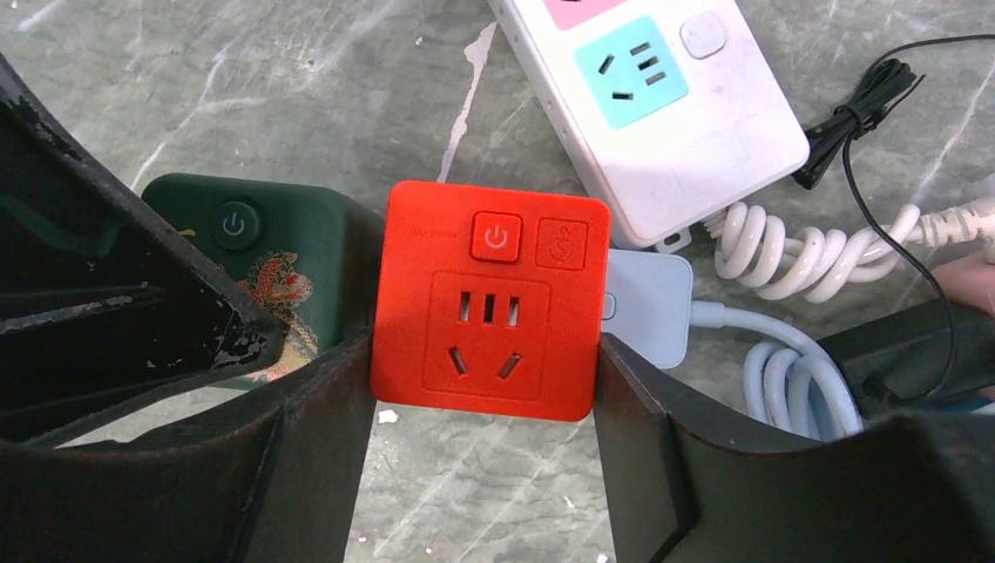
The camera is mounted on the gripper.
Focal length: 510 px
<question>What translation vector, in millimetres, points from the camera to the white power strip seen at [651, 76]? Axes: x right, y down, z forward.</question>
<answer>(54, -76, 190)</answer>
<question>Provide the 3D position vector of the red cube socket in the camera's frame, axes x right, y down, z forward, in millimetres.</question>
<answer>(-3, -7, 128)</answer>
